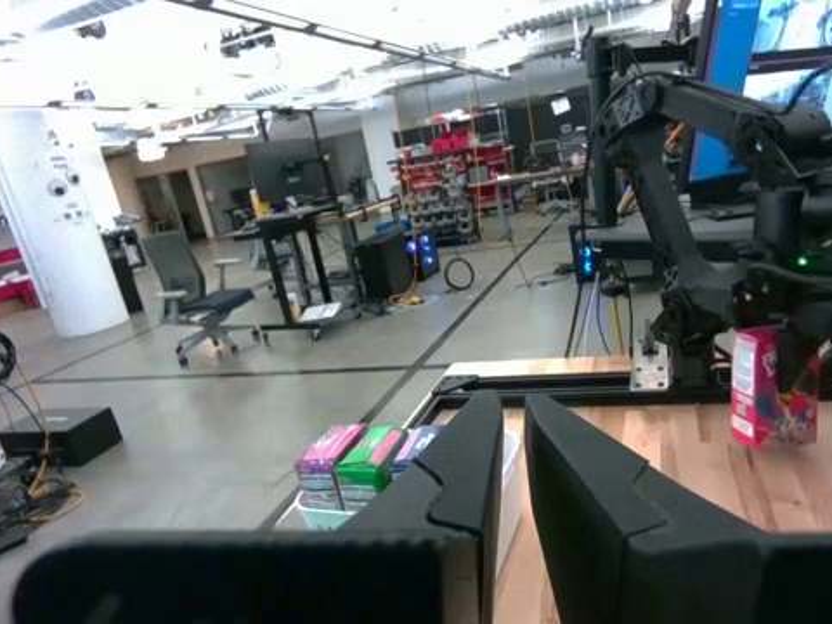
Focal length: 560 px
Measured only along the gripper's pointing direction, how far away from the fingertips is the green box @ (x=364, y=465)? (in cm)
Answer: 30.7cm along the approach axis.
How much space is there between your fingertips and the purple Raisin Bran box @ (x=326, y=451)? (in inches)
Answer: Estimated at 16.6in.
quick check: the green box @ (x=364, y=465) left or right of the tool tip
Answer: The answer is left.
